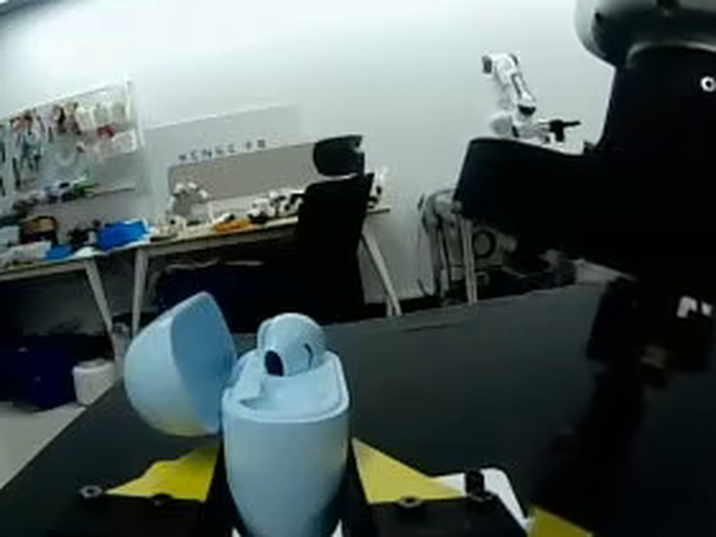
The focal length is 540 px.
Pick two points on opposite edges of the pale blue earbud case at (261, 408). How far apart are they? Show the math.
Real size ≈ 4.8 cm
Opposite edges: (174, 308), (337, 495)
Apparent size = √((337 − 174)² + (495 − 308)²) = 248 px
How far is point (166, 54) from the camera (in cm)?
307.2
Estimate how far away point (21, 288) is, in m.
3.12
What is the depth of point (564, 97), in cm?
279.1
